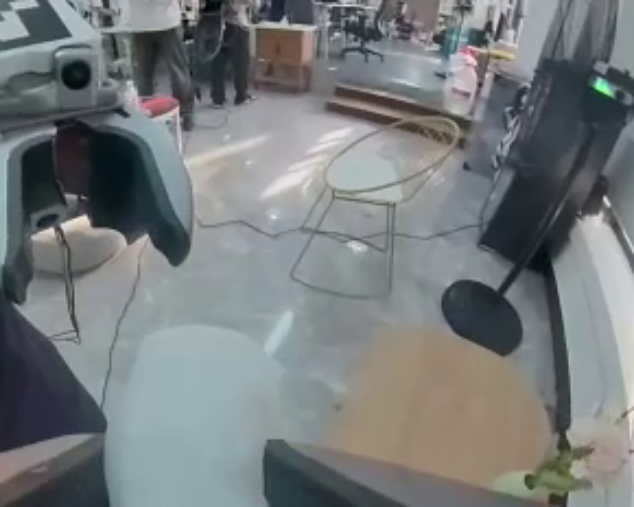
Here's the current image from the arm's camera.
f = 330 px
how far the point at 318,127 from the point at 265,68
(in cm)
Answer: 139.0 centimetres
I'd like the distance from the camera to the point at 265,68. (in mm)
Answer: 3745 millimetres
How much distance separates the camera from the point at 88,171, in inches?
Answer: 7.1 inches
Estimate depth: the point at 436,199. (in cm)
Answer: 240.5 centimetres
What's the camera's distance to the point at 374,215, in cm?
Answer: 209.4 centimetres
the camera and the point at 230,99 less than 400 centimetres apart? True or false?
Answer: true
